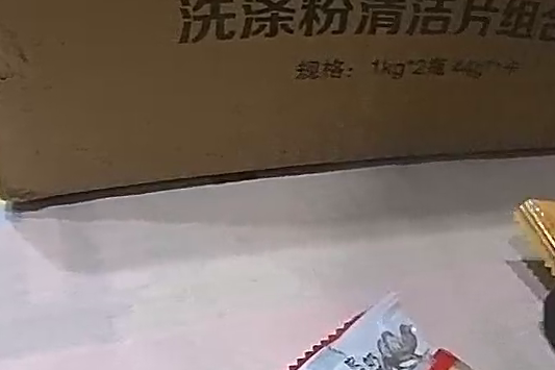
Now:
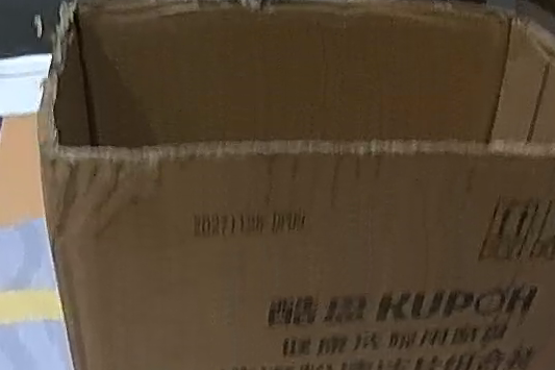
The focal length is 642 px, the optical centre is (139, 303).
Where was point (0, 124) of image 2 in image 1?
out of view
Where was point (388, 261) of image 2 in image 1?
out of view
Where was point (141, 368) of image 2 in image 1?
out of view
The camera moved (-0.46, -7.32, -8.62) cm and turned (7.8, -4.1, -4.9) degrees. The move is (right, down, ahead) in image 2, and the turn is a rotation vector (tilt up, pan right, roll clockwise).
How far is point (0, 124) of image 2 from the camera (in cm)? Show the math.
In image 1: out of view, so can't triangulate
Depth by eye ≈ 51.6 cm
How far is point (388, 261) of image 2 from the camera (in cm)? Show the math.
In image 1: out of view, so can't triangulate
Depth by eye ≈ 19.1 cm
